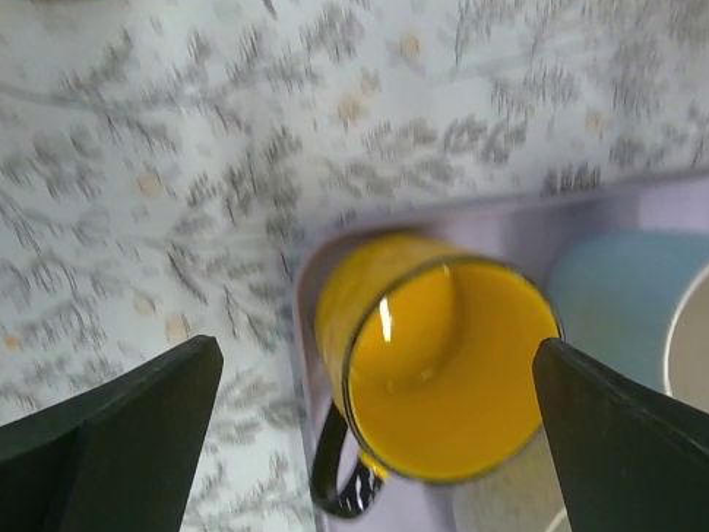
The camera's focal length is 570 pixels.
**Question:** How far do you reckon the yellow cup @ (437,357) is from the spot at pixel (241,434)?
[A] 10.5 centimeters
[B] 6.5 centimeters
**Answer:** [A]

**Question:** Guess how far the spot at pixel (603,167) is from the lens.
[A] 30.1 centimeters
[B] 44.5 centimeters
[C] 20.4 centimeters
[D] 13.8 centimeters
**Answer:** [A]

**Question:** Along the viewing direction, how far away is the yellow cup @ (437,357)?
[A] 7.8 centimeters
[B] 28.4 centimeters
[C] 4.1 centimeters
[D] 14.8 centimeters
**Answer:** [B]

**Question:** Checking: how far is the spot at pixel (467,241) from my camera right now?
[A] 16.1 centimeters
[B] 9.0 centimeters
[C] 28.9 centimeters
**Answer:** [C]

